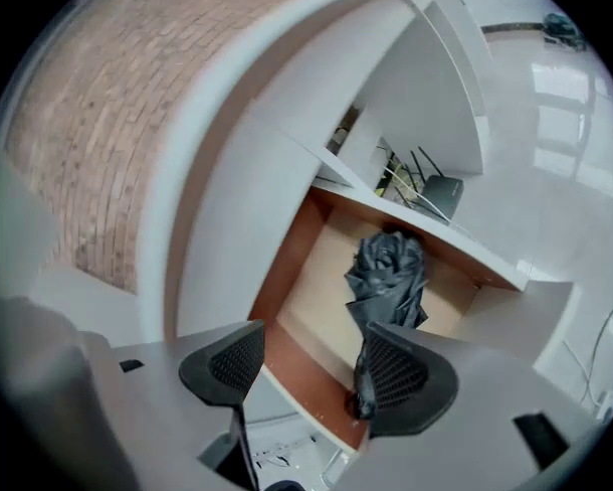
Nearer to camera: the wooden drawer seen at (318, 276), or the black folded umbrella seen at (390, 276)? Use a full sentence.
Answer:
Depth-wise, of the wooden drawer seen at (318, 276) and the black folded umbrella seen at (390, 276), the nearer is the black folded umbrella.
From the wooden drawer seen at (318, 276), how far is the black folded umbrella seen at (390, 276) (centimeters)? Use a full sentence.
Answer:
From the wooden drawer seen at (318, 276) to the black folded umbrella seen at (390, 276) it is 16.1 cm.
which is nearer, the spot at (449, 236) or the spot at (324, 341)
Use a full sentence.
Answer:
In the comparison between the spot at (449, 236) and the spot at (324, 341), the closer to the camera is the spot at (449, 236).
Please estimate how far the spot at (449, 236) lies from the spot at (324, 341). Report lengths in centimeters. Use a full sentence.
Answer:
The straight-line distance between the spot at (449, 236) and the spot at (324, 341) is 26.9 cm.
What's the length of the vector from the spot at (325, 344) to the spot at (327, 312) (centimeters)? Use a full sentence.
Answer:
The distance from the spot at (325, 344) to the spot at (327, 312) is 6.8 cm.
How far into the scene is the spot at (315, 323), counting from the camera (centimeters)? Use a full sentence.
Answer:
The distance from the camera to the spot at (315, 323) is 28.0 cm.
From the spot at (330, 247), how far is the spot at (313, 347) (centimeters)? Use a full sentence.
Answer:
distance from the spot at (330, 247) to the spot at (313, 347) is roughly 20.9 cm
